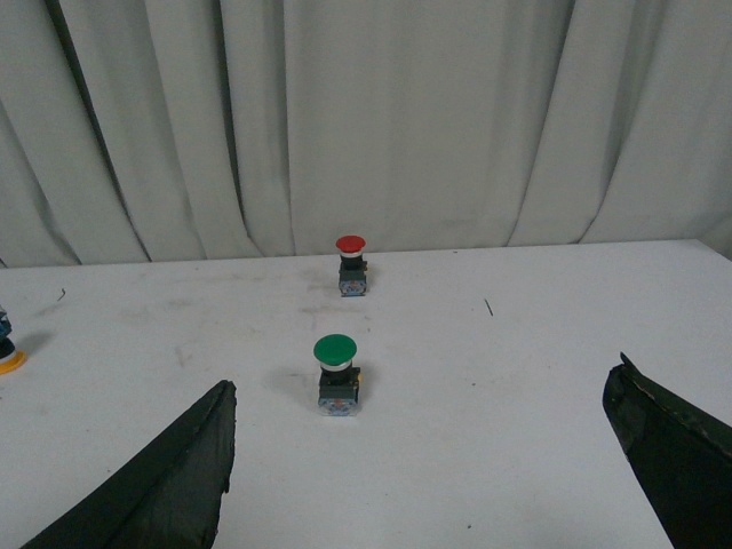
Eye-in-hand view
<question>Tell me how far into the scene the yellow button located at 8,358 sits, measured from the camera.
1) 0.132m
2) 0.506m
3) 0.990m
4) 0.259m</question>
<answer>2</answer>
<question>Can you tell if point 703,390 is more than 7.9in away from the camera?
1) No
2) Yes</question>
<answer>2</answer>
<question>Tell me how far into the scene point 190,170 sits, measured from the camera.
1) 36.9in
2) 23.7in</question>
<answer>2</answer>
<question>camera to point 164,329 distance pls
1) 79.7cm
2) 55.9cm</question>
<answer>2</answer>
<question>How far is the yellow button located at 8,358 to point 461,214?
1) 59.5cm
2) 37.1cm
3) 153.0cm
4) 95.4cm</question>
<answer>1</answer>
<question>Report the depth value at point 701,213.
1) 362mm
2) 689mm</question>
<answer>2</answer>
